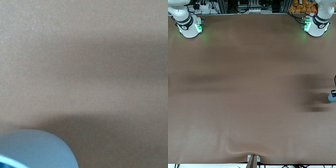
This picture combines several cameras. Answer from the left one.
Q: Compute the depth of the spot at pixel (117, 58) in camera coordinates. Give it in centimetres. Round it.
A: 24 cm.
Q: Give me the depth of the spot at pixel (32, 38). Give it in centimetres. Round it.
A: 24 cm.
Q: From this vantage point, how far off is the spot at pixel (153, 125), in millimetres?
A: 247 mm.
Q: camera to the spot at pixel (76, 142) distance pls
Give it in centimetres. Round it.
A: 25 cm.
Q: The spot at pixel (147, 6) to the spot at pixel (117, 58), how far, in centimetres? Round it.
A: 4 cm.
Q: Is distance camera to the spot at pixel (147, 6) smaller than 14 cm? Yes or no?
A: No.
